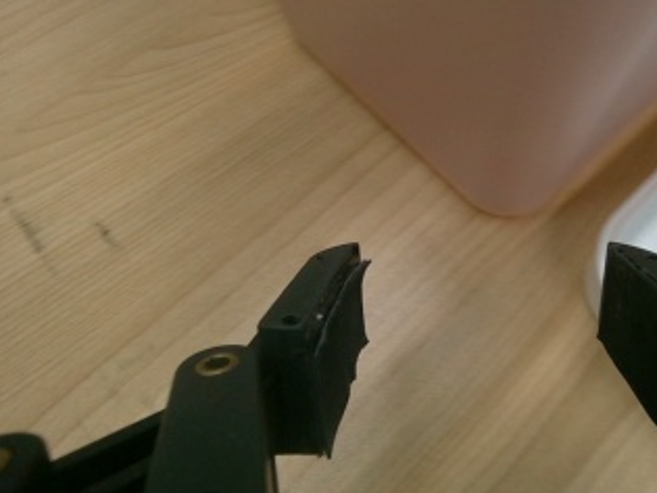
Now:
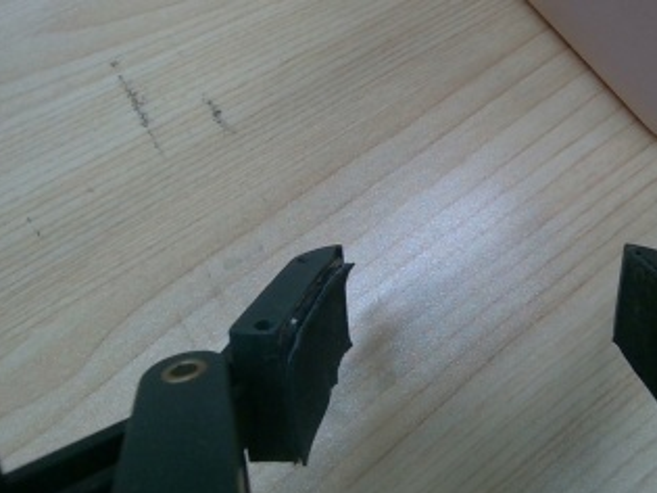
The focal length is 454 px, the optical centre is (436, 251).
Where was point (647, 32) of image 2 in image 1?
[447, 136]
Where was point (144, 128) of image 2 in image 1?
[38, 254]
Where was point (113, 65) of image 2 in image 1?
[5, 201]
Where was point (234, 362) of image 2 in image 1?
on the gripper
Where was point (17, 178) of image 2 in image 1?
out of view
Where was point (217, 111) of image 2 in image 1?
[106, 231]
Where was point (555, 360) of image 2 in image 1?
[408, 408]
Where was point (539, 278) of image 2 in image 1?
[391, 341]
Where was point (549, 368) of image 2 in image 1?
[403, 415]
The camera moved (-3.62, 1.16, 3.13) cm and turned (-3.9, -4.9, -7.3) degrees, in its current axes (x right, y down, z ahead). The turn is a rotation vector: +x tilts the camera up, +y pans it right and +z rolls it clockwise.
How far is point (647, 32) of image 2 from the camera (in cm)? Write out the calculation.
Match in image 1: (447, 136)
Lens distortion: small
Corrected for the turn = (447, 136) rotated by (3.9, 4.9, 7.3) degrees = (504, 107)
Shift in x = 504 - 647 = -143 px
Pixels from centre = 504 - 436 = 68 px
Depth = (focal length × move right - pixels from centre × move ahead) / shift = (454 × (-3.62) - 68 × 3.13) / (-143) = (-1643.48 - 212.84) / (-143) = -1856.32 / (-143) = 13.0 cm
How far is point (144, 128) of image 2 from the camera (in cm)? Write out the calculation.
Match in image 1: (38, 254)
Lens distortion: small
Corrected for the turn = (38, 254) rotated by (3.9, 4.9, 7.3) degrees = (105, 179)
Shift in y = 179 - 128 = 51 px
Pixels from centre = 179 - 251 = -72 px
Depth = (focal length × move down - pixels from centre × move ahead) / shift = (454 × 1.16 - (-72) × 3.13) / 51 = (526.64 - (-225.36)) / 51 = 752 / 51 = 14.7 cm
